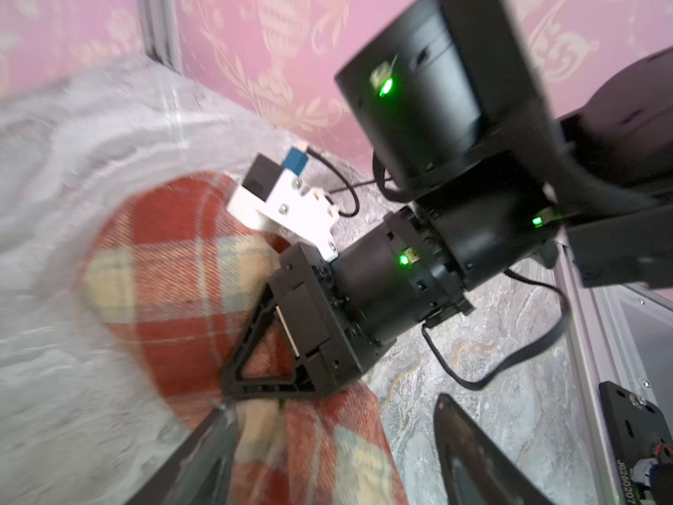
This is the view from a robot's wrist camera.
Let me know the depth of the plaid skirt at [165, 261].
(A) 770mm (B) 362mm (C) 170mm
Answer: C
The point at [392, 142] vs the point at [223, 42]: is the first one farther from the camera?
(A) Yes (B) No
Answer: B
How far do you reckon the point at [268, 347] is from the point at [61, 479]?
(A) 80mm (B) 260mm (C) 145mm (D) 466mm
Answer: C
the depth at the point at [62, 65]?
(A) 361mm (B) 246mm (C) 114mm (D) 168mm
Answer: A
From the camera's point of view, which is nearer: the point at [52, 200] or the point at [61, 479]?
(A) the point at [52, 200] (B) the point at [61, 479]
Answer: B
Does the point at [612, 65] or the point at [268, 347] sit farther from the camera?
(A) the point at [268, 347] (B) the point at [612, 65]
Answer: B
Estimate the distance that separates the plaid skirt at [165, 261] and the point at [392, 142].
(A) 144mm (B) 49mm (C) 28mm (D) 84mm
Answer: A
